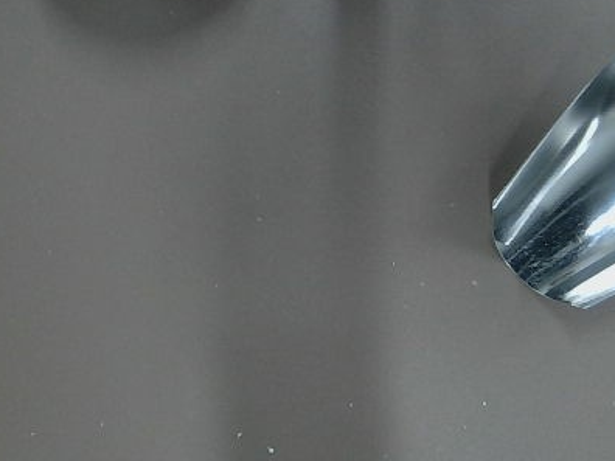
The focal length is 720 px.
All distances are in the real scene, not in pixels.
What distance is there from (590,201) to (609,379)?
9.4cm

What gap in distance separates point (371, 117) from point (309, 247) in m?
0.078

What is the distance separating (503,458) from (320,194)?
170 mm

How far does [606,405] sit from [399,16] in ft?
0.757

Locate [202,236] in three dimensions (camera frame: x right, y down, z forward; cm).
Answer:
(-5.8, 0.4, 40.2)

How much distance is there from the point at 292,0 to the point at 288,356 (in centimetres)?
19.4

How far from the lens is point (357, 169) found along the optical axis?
1.273 feet

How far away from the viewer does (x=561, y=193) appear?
1.146 ft

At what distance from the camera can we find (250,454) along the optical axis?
1.288 ft

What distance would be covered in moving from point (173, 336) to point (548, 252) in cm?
20.8

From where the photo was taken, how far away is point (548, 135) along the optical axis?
348 mm

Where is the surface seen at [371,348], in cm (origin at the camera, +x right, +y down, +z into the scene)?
(3.5, 6.4, 38.3)

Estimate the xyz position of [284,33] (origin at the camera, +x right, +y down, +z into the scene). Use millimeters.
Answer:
(-12, -108, 398)

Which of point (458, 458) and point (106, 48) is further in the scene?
point (106, 48)

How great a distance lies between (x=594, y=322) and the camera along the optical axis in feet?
1.191

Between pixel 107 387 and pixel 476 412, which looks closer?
pixel 476 412

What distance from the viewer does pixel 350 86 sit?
0.390 meters

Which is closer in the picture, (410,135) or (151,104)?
(410,135)

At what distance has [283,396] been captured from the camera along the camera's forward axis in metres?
0.390

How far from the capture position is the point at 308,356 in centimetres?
38.9

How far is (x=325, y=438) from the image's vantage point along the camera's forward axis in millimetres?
386
